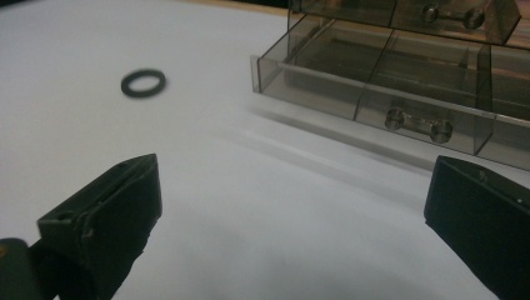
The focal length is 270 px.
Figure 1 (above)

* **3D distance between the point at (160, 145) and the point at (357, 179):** 15.5 cm
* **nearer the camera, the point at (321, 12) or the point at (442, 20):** the point at (442, 20)
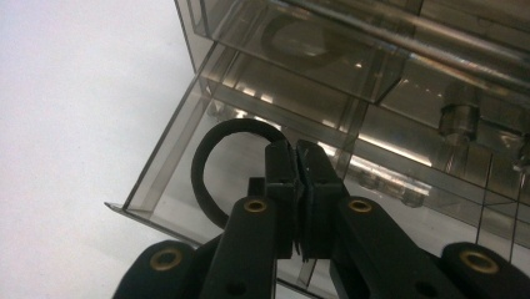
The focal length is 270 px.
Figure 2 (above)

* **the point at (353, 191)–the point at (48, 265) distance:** 17.6 cm
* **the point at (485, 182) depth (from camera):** 17.7 cm
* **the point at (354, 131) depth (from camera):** 18.3 cm
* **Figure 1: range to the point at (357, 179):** 19.1 cm
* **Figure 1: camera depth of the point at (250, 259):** 15.2 cm
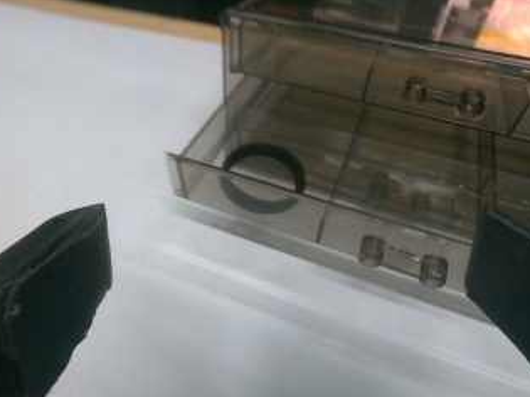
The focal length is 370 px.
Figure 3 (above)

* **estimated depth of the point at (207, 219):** 22.9 cm
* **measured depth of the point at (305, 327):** 18.3 cm
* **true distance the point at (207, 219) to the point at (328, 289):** 8.5 cm
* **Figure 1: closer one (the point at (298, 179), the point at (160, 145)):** the point at (298, 179)
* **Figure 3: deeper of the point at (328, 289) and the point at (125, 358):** the point at (328, 289)
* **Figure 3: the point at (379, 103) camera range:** 19.5 cm
